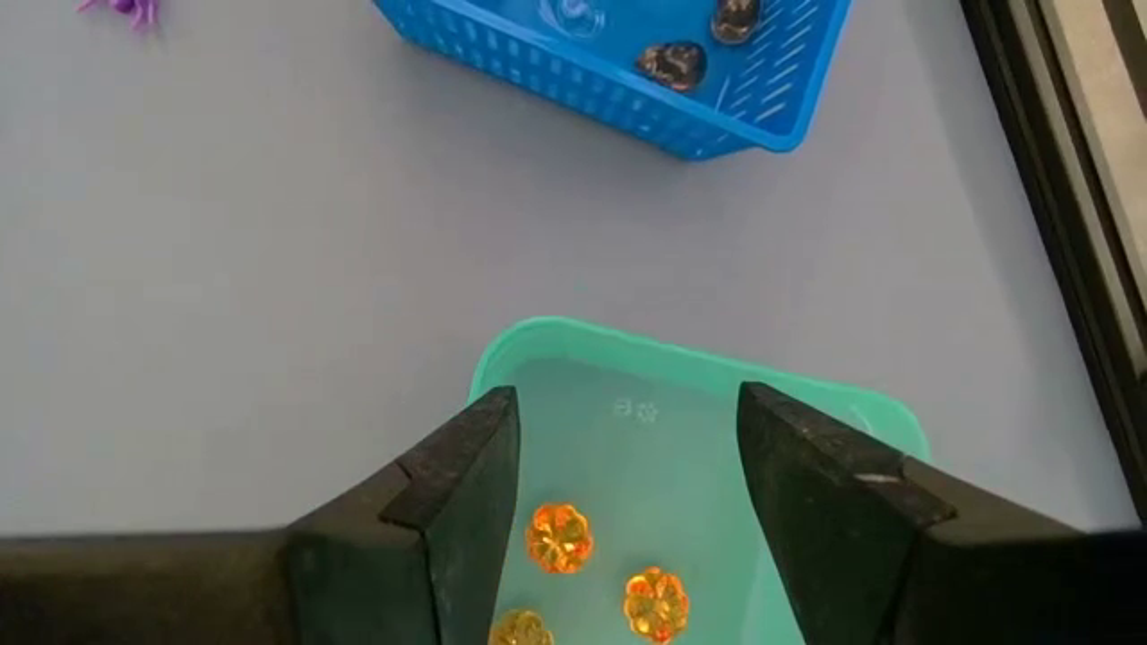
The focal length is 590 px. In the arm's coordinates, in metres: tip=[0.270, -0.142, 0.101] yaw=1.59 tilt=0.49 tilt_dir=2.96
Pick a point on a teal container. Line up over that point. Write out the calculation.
Teal container: pixel (628, 400)
Going straight down, the gripper lands at: (570, 410)
Offset right in the image ~ 0.021 m
Offset up in the image ~ 0.004 m
Image right, in the arm's axes = (cos(yaw), sin(yaw)) = (cos(1.59), sin(1.59)) = (-0.019, 1.000)
Image up, in the arm's axes = (-sin(yaw), cos(yaw)) = (-1.000, -0.019)
Move = offset right * image right + offset up * image up = 0.021 * (-0.019, 1.000) + 0.004 * (-1.000, -0.019) = (-0.004, 0.021) m
Goal = tip + move = (0.270, -0.142) + (-0.004, 0.021) = (0.266, -0.121) m
Length of the move = sqrt((-0.004)**2 + 0.021**2) = 0.021 m
Lined up before the move (within 0.02 m)? 0.021 >= 0.02, so no
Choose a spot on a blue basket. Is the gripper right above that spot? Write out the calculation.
Blue basket: pixel (556, 45)
Going straight down, the gripper lands at: (570, 410)
Offset right in the image ~ -0.010 m
Offset up in the image ~ 0.102 m
Image right, in the arm's axes = (cos(yaw), sin(yaw)) = (cos(1.59), sin(1.59)) = (-0.019, 1.000)
Image up, in the arm's axes = (-sin(yaw), cos(yaw)) = (-1.000, -0.019)
Move = offset right * image right + offset up * image up = -0.010 * (-0.019, 1.000) + 0.102 * (-1.000, -0.019) = (-0.102, -0.012) m
Goal = tip + move = (0.270, -0.142) + (-0.102, -0.012) = (0.168, -0.154) m
Length of the move = sqrt((-0.102)**2 + (-0.012)**2) = 0.103 m
Lined up (within 0.02 m)? 0.103 >= 0.02, so no
